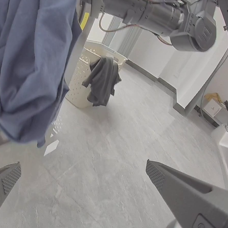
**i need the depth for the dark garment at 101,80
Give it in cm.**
About 63.1 cm from the camera.

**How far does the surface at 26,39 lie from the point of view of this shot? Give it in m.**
0.112 m.

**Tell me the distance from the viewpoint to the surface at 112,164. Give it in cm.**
The depth is 63.4 cm.

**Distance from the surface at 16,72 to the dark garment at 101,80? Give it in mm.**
Best guess: 527 mm.

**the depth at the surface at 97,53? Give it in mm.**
Looks like 933 mm.

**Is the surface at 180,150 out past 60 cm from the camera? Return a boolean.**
true

